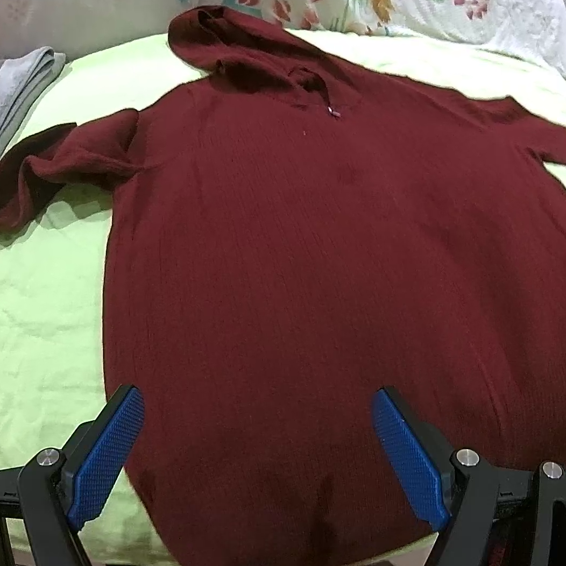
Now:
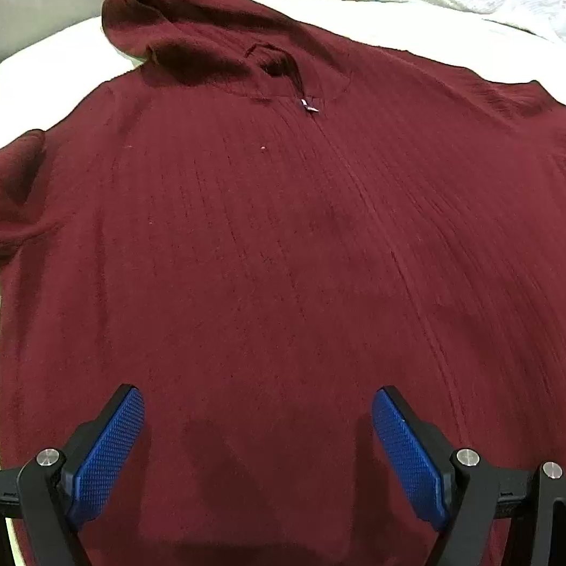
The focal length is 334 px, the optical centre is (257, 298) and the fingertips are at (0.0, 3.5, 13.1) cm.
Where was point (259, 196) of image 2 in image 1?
[301, 173]
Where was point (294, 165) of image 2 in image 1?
[325, 153]
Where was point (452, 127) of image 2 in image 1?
[436, 128]
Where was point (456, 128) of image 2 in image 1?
[439, 129]
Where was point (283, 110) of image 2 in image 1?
[316, 113]
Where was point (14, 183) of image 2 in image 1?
[122, 137]
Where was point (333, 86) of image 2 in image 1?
[351, 99]
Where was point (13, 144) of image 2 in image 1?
[116, 114]
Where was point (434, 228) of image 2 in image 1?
[431, 202]
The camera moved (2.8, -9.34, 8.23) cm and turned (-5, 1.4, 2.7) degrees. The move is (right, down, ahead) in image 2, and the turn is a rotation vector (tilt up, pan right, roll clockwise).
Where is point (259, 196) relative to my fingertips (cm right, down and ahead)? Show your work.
In image 1: (301, 173)
Lens distortion: too large to triangulate
Depth by eye ≈ 19.5 cm
Right of the camera = (x - centre x) × depth / focal length = (259 - 257) × 19.5 / 334 = 0.1 cm
Down from the camera = (y - centre y) × depth / focal length = (196 - 298) × 19.5 / 334 = -6.0 cm
Offset = (right, down, depth) - fingertips = (0.1, -6.0, 19.5) - (0.0, 3.5, 13.1) = (0.1, -9.5, 6.4) cm
Between the fingers? no
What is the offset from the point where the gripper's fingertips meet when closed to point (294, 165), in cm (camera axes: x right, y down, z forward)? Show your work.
In image 1: (325, 153)
Lens distortion: too large to triangulate
Depth by eye ≈ 20.7 cm
Right of the camera ≈ 2.4 cm
Down from the camera ≈ -8.7 cm
Offset = (right, down, depth) - fingertips = (2.4, -8.7, 20.7) - (0.0, 3.5, 13.1) = (2.4, -12.2, 7.6) cm
Between the fingers? no
